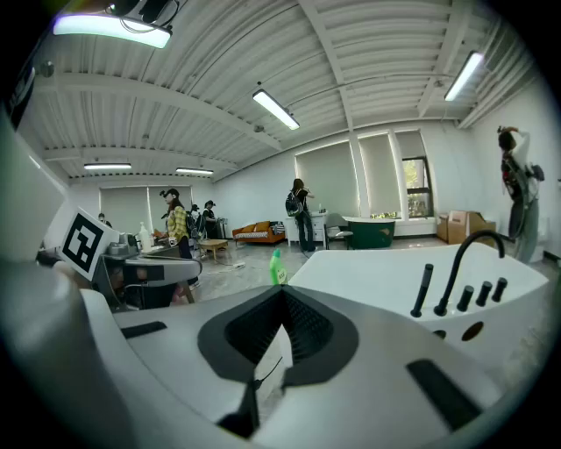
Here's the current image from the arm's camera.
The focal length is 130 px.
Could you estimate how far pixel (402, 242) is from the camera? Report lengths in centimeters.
I'd say 219 cm.
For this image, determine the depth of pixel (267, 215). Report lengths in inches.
166 in or so.
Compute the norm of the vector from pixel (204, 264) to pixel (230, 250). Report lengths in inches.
approx 40 in
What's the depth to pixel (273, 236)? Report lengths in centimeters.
Approximately 346 cm.
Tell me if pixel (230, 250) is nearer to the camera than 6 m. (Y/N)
Y
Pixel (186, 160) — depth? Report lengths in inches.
It's about 120 in away.
